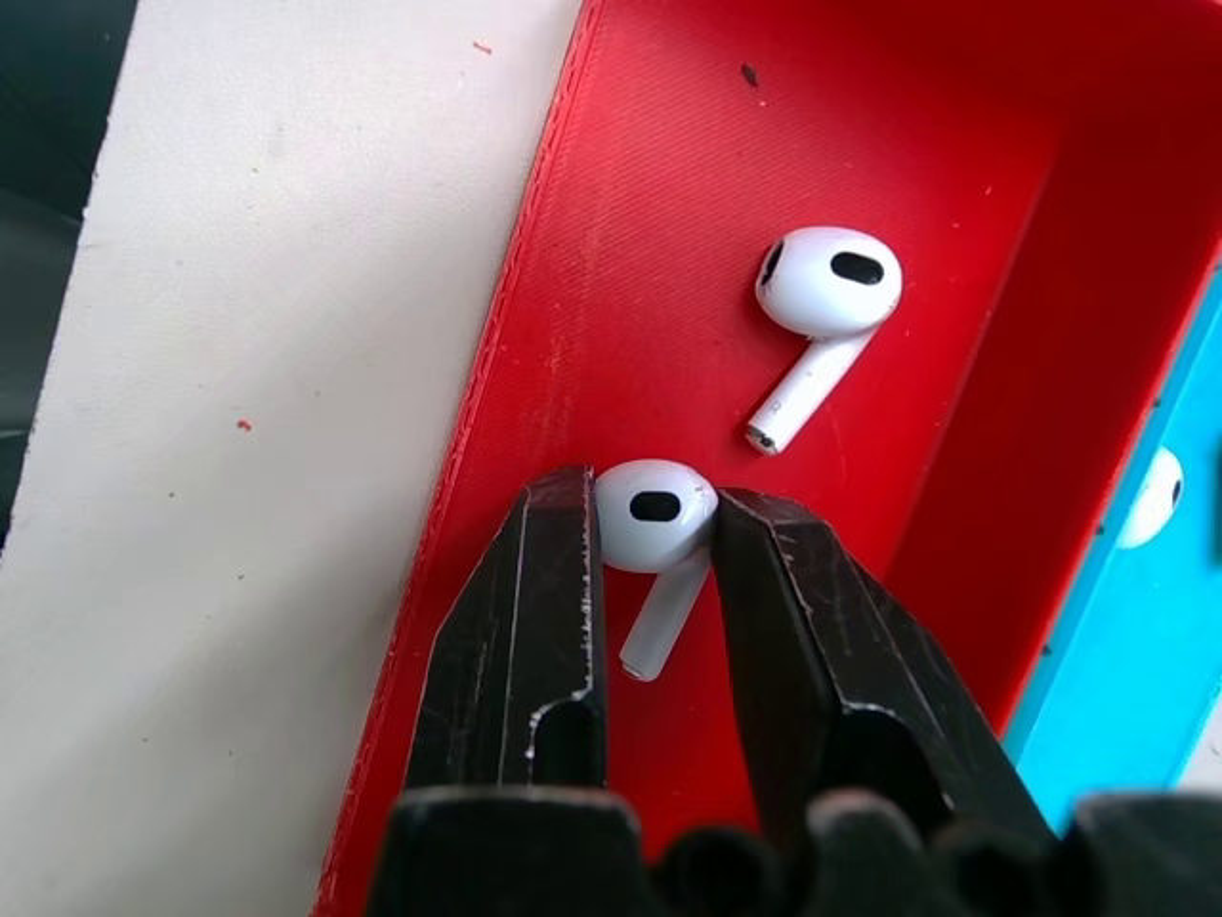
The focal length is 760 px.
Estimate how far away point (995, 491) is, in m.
0.102
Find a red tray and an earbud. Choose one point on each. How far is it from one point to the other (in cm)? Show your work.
Red tray: pixel (1028, 148), depth ≈ 10.7 cm
Earbud: pixel (829, 281), depth ≈ 9.4 cm
Offset in the image plane ≈ 4.0 cm
Depth offset = 10.7 - 9.4 = 1.3 cm
Straight-line distance = √(offset in the image plane² + depth offset²) = √(4.0² + 1.3²) = 4.2 cm
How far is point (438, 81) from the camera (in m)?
0.093
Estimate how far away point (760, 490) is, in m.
0.110
